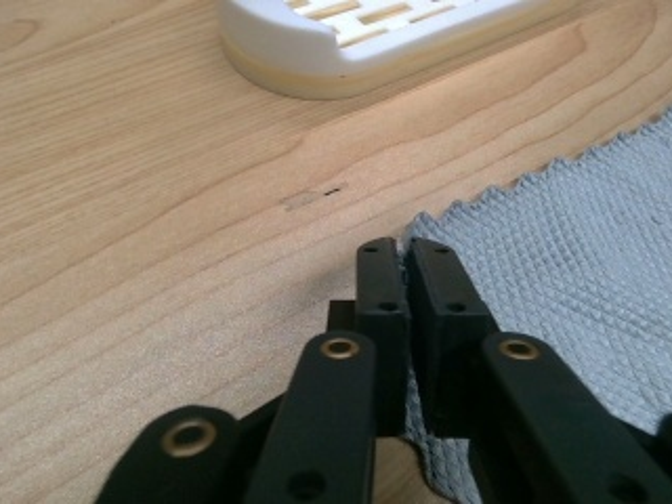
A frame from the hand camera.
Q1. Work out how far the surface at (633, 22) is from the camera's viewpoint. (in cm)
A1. The camera is 19.2 cm from the surface at (633, 22).

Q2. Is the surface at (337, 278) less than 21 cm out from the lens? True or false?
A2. true

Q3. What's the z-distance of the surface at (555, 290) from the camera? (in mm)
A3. The depth is 102 mm.

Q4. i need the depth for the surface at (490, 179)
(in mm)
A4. Approximately 139 mm.

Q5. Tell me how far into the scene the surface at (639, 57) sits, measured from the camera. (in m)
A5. The camera is 0.179 m from the surface at (639, 57).

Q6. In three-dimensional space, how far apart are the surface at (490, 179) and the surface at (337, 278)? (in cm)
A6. That's roughly 6.0 cm.

